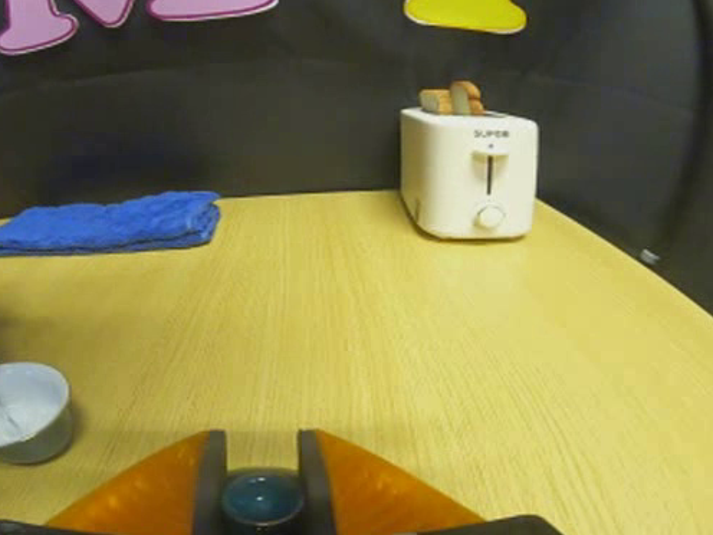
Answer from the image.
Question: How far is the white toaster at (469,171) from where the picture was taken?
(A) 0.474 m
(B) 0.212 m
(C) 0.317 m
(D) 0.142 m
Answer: (A)

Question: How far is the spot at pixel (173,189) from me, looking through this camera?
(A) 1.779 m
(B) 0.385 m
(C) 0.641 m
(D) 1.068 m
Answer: (C)

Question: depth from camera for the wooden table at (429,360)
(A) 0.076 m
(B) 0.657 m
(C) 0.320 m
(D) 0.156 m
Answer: (C)

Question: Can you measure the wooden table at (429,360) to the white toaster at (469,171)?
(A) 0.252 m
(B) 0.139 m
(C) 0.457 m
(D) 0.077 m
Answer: (A)

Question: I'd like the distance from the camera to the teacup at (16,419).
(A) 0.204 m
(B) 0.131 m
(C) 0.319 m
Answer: (A)

